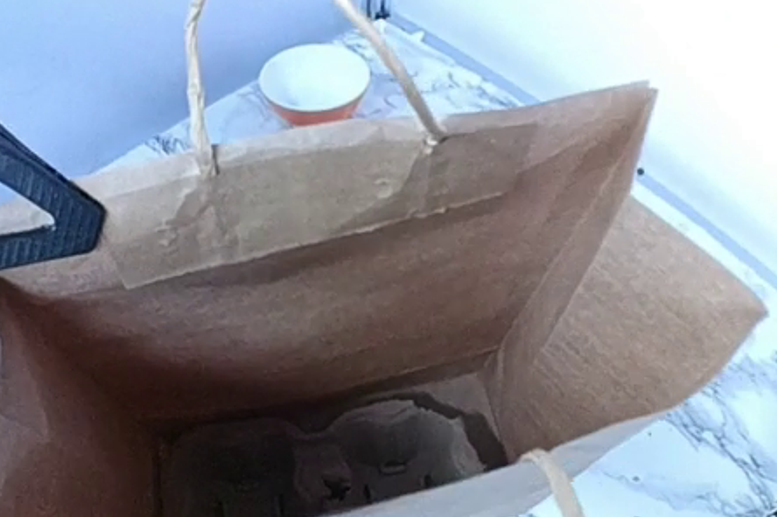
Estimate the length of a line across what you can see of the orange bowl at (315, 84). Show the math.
Physical size ≈ 11.8 cm
Edges: (259, 84), (369, 84)
Apparent size = 369 − 259 = 110 px
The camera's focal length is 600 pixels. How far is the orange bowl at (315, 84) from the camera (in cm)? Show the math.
Depth = focal length × physical size / apparent size = 600 × 11.8 / 110 = 64.4 cm
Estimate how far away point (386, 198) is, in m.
0.22
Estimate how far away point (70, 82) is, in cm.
57.3
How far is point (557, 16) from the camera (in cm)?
61.7
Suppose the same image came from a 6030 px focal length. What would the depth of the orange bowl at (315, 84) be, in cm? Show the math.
Depth = focal length × physical size / apparent size = 6030 × 11.8 / 110 = 646.9 cm
